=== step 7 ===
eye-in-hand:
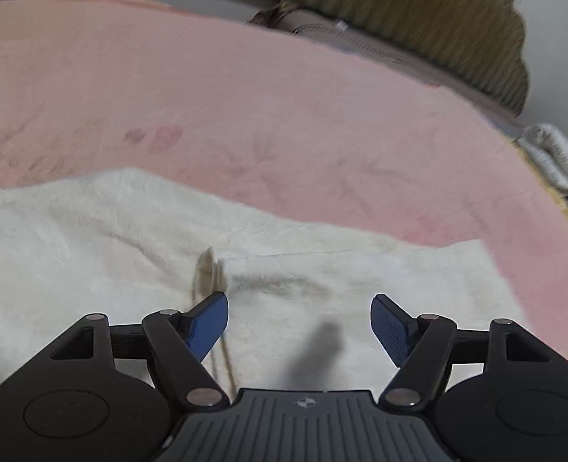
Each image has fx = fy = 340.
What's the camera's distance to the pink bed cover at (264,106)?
Somewhere near 0.337 m.
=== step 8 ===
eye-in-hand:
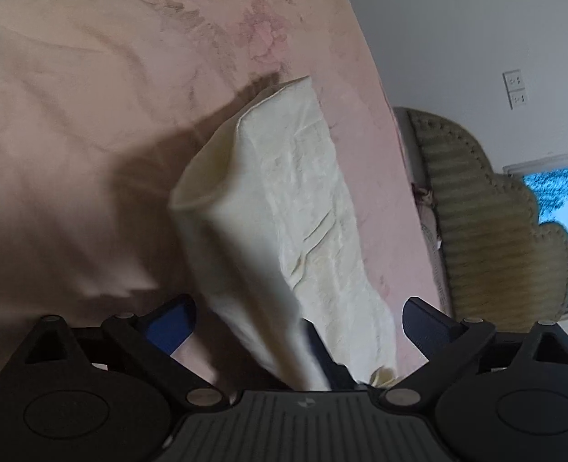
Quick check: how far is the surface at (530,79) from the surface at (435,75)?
I get 0.447 m.
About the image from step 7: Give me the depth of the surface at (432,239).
Approximately 0.280 m.
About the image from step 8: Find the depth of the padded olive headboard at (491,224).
Its depth is about 1.408 m.
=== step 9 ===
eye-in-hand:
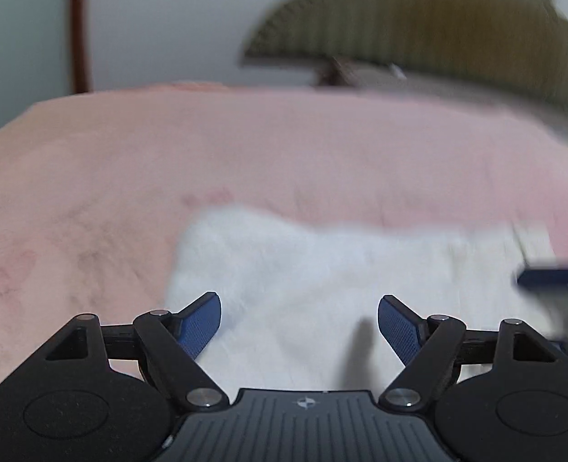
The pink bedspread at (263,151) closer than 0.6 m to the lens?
yes
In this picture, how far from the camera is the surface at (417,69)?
Approximately 1.227 m.
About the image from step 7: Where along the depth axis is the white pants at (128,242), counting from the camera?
0.154 m, roughly.
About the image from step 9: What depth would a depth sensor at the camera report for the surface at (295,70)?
The depth is 1.267 m.
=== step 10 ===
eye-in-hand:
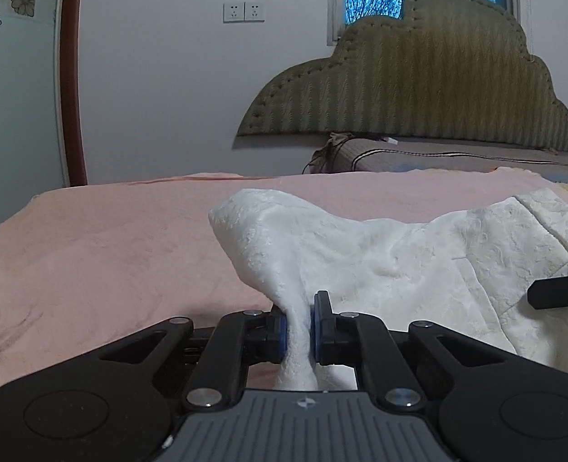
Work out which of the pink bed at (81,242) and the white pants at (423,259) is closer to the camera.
The white pants is the nearer one.
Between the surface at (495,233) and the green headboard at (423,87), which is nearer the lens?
The surface at (495,233), by the look of it.
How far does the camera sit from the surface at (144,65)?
The depth is 1.179 m.
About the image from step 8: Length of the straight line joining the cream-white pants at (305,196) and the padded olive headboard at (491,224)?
I get 1.534 m.
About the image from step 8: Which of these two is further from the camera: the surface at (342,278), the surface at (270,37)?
The surface at (342,278) is further.
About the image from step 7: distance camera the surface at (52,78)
Around 0.239 m.
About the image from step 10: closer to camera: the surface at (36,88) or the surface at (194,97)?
The surface at (36,88) is closest.
